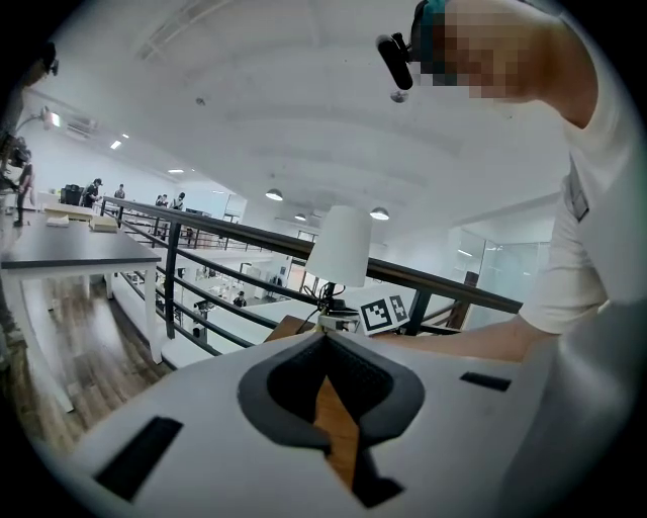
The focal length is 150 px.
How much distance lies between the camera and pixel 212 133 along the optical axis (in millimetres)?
2478

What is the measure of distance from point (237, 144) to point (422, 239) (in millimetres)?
5530

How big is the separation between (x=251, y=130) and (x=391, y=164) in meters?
3.477

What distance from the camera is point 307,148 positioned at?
331.2 cm

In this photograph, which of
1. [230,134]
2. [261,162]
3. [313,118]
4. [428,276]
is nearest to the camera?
[428,276]

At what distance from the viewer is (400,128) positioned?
2069 mm

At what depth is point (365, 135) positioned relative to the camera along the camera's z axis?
2.495 m

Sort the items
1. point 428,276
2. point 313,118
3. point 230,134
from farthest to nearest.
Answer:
point 230,134 > point 313,118 > point 428,276

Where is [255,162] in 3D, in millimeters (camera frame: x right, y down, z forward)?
(-2141, -3013, 4098)

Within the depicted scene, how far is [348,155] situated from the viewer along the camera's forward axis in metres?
3.243

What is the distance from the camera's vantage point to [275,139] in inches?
123.11

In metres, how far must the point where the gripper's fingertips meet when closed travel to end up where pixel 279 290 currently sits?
0.572

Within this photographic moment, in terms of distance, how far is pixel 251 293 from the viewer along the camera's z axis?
684.6 cm

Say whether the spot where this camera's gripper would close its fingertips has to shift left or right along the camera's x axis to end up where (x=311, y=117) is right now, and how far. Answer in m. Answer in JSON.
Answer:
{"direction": "left", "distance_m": 0.237}

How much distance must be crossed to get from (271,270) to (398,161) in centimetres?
684.5

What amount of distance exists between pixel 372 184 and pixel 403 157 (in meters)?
1.384

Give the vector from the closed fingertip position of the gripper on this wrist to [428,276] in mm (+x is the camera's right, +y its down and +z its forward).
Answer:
(409, 20, 429)

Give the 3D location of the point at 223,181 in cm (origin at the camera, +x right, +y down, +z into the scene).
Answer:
(-281.6, -217.2, 360.5)

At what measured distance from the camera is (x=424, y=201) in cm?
340.5

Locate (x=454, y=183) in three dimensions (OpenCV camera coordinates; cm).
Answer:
(256.0, -146.5, 227.0)

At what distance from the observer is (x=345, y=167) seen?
370.3cm

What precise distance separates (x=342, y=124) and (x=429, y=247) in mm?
3271

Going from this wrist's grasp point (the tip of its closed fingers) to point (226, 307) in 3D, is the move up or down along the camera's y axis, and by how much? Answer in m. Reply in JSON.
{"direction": "down", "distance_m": 0.180}

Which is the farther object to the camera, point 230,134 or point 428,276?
point 230,134

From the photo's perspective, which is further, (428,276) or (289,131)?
(289,131)

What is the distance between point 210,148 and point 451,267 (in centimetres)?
607.9

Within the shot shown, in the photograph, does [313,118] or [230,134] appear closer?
[313,118]
